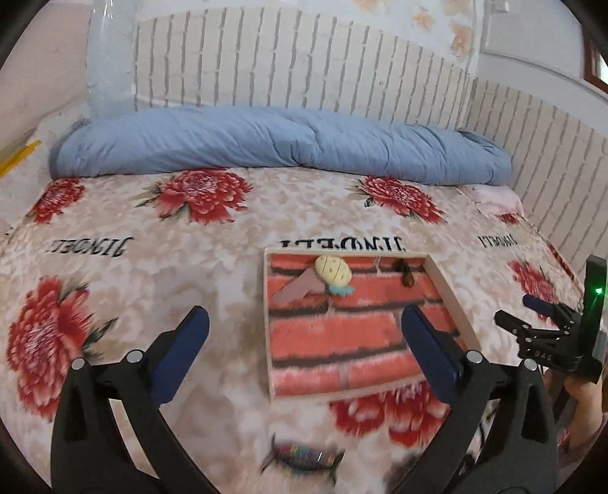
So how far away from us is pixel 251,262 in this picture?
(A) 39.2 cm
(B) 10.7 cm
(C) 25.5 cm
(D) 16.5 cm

(A) 39.2 cm

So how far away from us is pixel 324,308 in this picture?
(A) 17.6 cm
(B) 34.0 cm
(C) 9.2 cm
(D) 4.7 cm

(B) 34.0 cm

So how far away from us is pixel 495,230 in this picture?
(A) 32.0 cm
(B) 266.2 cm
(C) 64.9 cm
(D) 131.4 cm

(C) 64.9 cm

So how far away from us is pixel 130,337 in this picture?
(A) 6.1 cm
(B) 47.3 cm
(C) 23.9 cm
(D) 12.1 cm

(C) 23.9 cm

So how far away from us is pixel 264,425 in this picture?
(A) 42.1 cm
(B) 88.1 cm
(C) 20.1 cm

(C) 20.1 cm

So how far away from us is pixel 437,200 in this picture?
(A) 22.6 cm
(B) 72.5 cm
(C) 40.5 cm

(B) 72.5 cm

